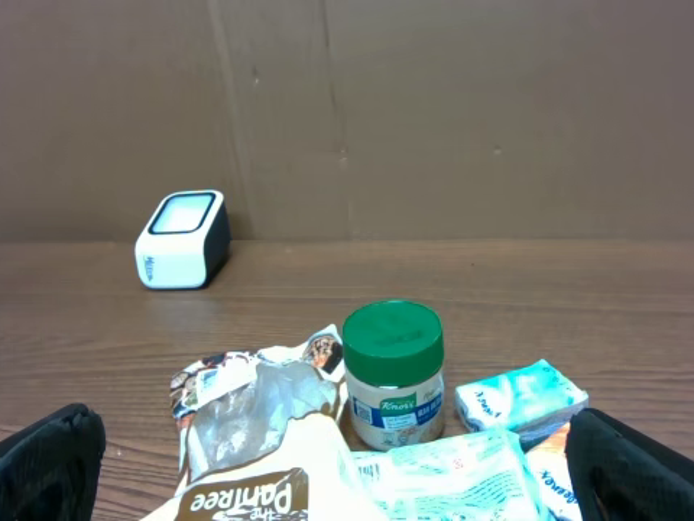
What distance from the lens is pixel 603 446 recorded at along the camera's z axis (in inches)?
3.36

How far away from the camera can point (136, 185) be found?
0.723 meters

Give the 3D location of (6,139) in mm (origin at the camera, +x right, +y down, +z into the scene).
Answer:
(-553, -196, 750)

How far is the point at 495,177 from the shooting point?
0.581 m

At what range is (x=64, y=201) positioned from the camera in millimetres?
778

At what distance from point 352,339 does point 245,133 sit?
43.2cm

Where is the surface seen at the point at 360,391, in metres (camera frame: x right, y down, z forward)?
(0.009, 0.083, 0.298)

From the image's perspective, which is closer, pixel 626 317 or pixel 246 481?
pixel 246 481

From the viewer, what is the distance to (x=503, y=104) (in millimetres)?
542

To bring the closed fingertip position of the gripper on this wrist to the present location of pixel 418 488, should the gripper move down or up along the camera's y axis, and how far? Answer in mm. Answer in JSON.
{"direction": "down", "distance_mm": 94}

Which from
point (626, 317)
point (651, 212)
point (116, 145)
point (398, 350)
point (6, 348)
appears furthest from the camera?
point (116, 145)

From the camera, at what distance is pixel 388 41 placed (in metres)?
0.541

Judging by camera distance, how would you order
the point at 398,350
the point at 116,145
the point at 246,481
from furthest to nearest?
the point at 116,145 > the point at 398,350 > the point at 246,481

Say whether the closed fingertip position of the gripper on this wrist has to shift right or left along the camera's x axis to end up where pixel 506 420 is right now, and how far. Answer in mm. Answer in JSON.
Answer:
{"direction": "right", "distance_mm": 103}

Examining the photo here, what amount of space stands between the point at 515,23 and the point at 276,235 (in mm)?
409

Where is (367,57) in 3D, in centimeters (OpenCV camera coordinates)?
(2.5, -24.1, 55.4)

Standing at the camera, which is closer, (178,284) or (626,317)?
(626,317)

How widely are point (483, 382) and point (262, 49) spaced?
474 millimetres

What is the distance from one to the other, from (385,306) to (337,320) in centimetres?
15.6

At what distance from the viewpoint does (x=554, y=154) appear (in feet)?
1.810

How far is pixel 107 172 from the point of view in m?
0.725

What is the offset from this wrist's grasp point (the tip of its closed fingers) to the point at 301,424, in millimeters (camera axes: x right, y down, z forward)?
(-27, 66, 191)

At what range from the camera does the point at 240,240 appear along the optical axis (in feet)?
2.302

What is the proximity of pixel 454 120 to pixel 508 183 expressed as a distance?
0.334 ft

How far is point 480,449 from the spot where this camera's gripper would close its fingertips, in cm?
20.8

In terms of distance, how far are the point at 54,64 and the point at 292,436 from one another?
67.0cm
